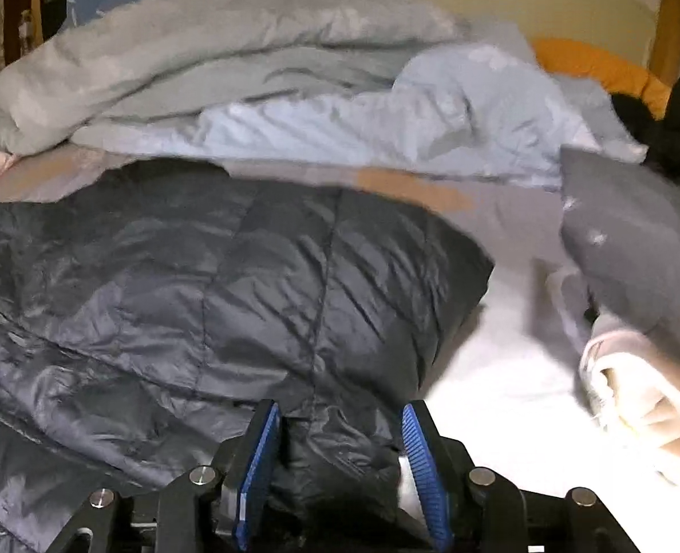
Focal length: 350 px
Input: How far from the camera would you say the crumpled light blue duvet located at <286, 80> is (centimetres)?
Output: Its depth is about 47.9cm.
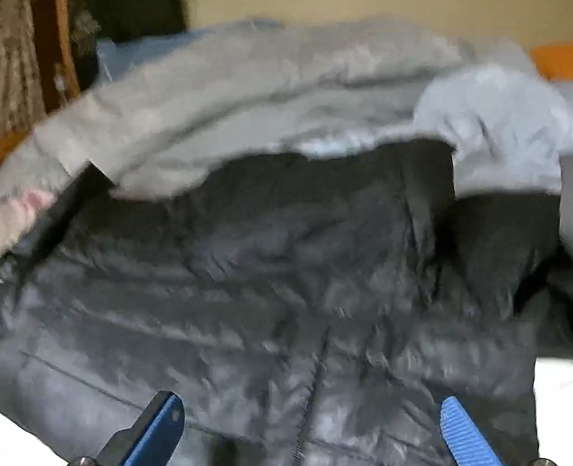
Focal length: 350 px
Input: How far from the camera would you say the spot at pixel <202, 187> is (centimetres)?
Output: Its depth is about 46.4cm.
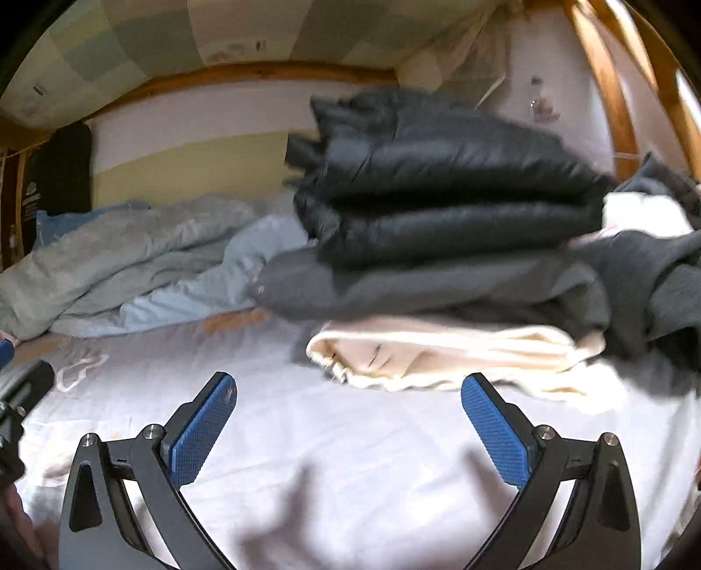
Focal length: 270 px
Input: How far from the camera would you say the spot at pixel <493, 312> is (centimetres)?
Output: Its depth is about 19.7cm.
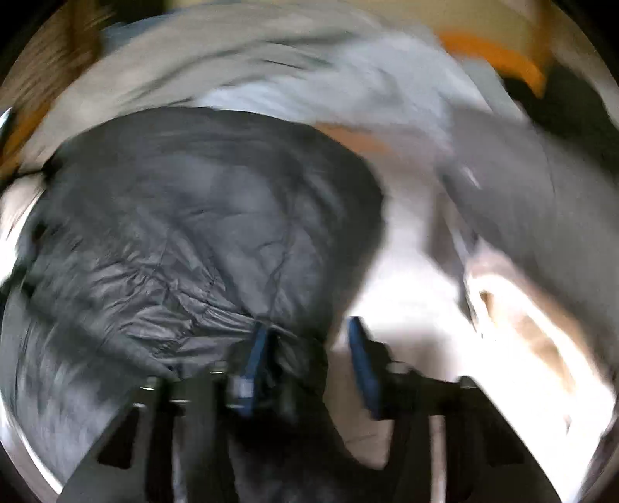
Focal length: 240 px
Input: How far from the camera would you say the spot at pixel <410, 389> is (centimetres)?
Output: Its depth is about 6.5cm.
